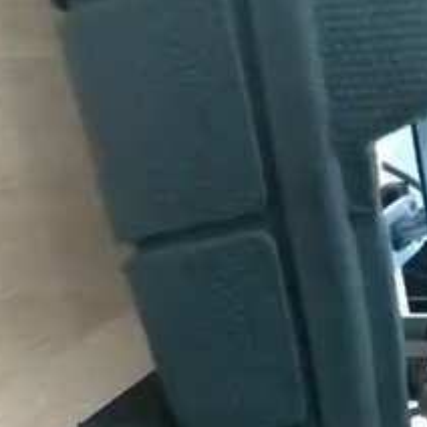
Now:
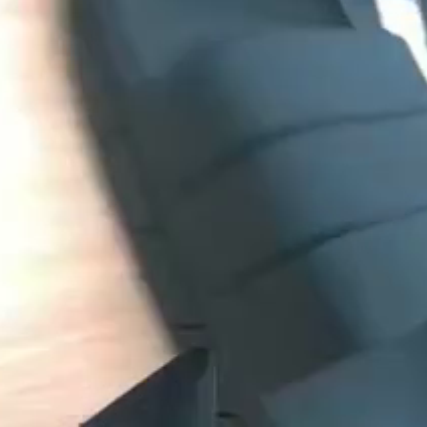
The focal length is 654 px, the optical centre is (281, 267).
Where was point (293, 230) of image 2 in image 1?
out of view
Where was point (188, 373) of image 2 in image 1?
on the gripper
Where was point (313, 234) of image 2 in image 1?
out of view
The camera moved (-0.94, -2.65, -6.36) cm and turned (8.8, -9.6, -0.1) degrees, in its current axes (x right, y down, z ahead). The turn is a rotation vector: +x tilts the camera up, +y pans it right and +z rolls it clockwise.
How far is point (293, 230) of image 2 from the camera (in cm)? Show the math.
Match in image 1: out of view, so can't triangulate
Estimated depth ~ 13.4 cm
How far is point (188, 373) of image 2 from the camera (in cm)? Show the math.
Match in image 1: it moves with the camera, so can't triangulate
Estimated depth ~ 9.3 cm
